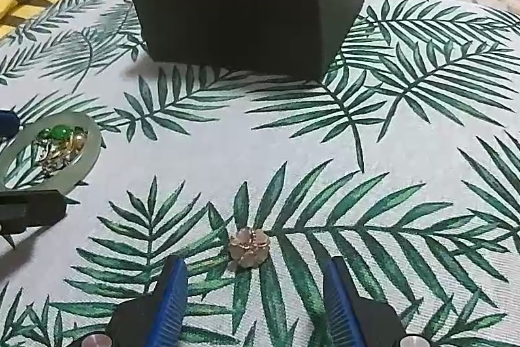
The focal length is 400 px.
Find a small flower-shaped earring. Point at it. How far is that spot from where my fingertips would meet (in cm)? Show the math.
Where the fingertips would meet: at (259, 280), depth ~ 12.9 cm
Small flower-shaped earring: at (249, 246), depth ~ 14.6 cm
Forward = object depth - fingertip depth = 14.6 - 12.9 = 1.7 cm
Right of the fingertips ~ -0.3 cm
Down from the fingertips ~ -0.8 cm
Total distance = sqrt(forward**2 + right**2 + down**2) = sqrt(1.7**2 + (-0.3)**2 + (-0.8)**2) = 1.9 cm
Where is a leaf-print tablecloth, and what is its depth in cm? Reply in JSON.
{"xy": [487, 225], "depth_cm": 14.6}
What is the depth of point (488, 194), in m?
0.16
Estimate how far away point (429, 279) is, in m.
0.13
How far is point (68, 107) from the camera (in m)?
0.25
